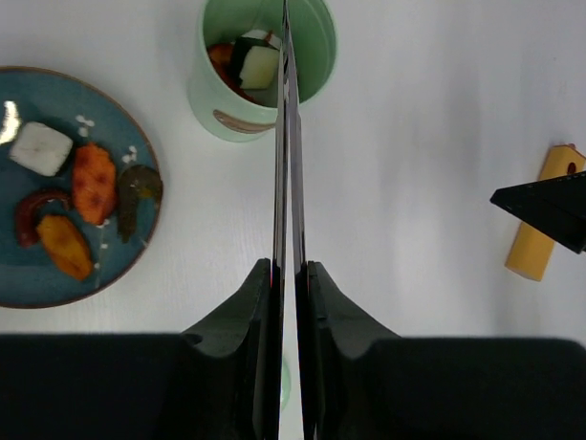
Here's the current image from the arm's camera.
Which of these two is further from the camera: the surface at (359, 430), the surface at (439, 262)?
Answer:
The surface at (439, 262).
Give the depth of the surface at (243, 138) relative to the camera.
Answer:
Around 0.389 m.
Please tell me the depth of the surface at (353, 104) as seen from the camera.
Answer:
Around 0.454 m.
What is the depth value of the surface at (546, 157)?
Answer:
Around 0.554 m.
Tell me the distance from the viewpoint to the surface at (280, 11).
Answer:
Around 0.311 m.
